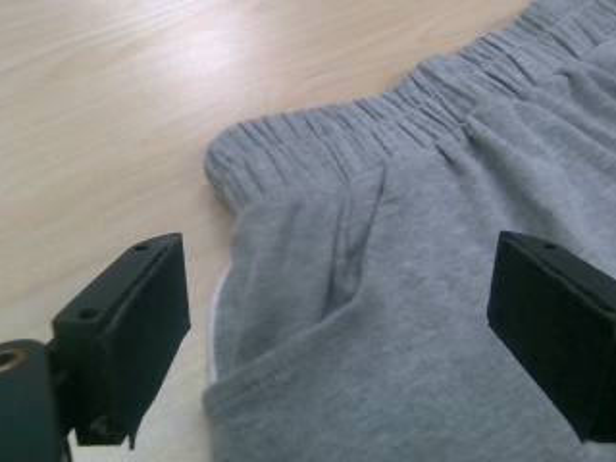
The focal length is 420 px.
Does the gap between the lens and the spot at (301, 170) exceed 400 mm? (Y/N)
N.
Any idea how far the spot at (568, 193) is from the spot at (368, 112)?
Approximately 90 mm.
What's the distance from my viewpoint to the spot at (368, 112)?
Approximately 194 mm.
